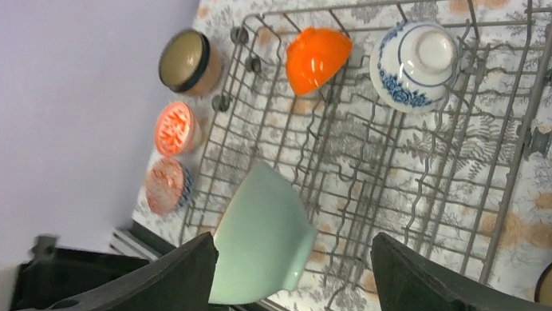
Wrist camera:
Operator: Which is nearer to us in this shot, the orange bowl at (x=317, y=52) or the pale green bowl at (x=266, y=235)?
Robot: pale green bowl
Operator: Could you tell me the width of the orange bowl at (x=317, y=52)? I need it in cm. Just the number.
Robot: 10.1
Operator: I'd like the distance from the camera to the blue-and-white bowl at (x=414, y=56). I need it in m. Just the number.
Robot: 0.398
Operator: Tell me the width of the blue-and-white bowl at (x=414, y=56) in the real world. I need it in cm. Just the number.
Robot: 10.5
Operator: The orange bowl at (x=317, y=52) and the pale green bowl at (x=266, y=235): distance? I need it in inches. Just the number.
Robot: 13.9
